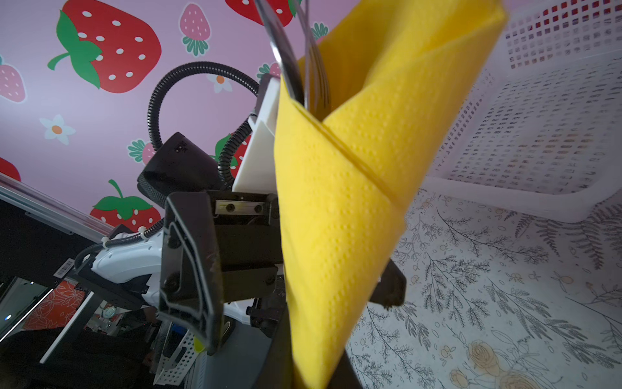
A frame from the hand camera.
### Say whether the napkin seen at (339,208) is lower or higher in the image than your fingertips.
higher

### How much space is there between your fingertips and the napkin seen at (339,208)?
approximately 2.4 in

